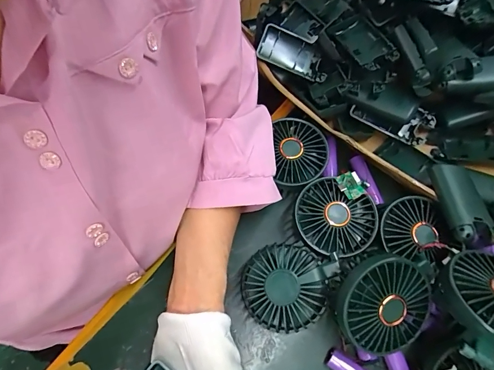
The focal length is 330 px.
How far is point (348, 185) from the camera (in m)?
0.348
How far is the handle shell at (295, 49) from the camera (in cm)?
43.0
